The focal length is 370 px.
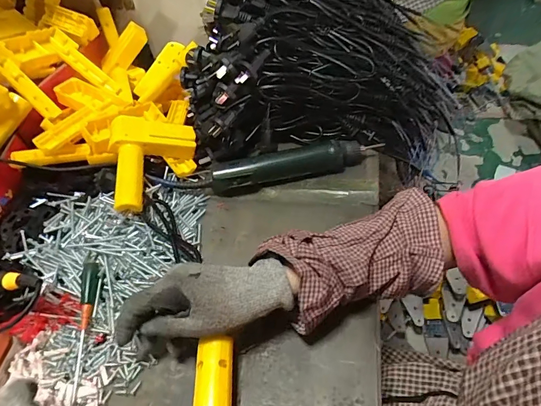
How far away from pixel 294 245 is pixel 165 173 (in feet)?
0.881

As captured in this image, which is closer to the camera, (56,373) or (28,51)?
(56,373)

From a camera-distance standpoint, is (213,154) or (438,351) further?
(438,351)

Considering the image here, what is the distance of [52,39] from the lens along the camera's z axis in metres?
0.608

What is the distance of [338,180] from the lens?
522 millimetres

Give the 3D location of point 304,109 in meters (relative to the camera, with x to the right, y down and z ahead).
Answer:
(0.051, -0.140, 0.555)

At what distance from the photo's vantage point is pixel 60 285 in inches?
16.78

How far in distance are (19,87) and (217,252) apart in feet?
1.203

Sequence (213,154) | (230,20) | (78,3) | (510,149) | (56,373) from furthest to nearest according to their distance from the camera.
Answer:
1. (510,149)
2. (78,3)
3. (213,154)
4. (230,20)
5. (56,373)

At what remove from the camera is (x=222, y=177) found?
510 mm

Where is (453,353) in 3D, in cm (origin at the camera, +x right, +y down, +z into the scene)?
(53.0, 43.4, 107.2)

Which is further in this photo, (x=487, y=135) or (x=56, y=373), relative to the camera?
(x=487, y=135)

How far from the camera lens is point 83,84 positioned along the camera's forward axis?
591 mm

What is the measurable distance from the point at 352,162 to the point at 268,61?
183mm

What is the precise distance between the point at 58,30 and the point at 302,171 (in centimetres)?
46.5

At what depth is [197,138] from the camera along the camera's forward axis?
53.8cm

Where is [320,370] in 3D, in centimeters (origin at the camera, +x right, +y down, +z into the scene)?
(4.9, 16.3, 36.1)

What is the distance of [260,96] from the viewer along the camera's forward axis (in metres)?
0.525

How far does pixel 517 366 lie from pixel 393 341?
2.870 ft

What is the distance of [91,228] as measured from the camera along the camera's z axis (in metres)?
0.473

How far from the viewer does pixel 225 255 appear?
46.8 centimetres

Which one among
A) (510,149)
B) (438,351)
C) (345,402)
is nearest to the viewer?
(345,402)

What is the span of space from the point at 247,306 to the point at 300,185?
0.234 metres
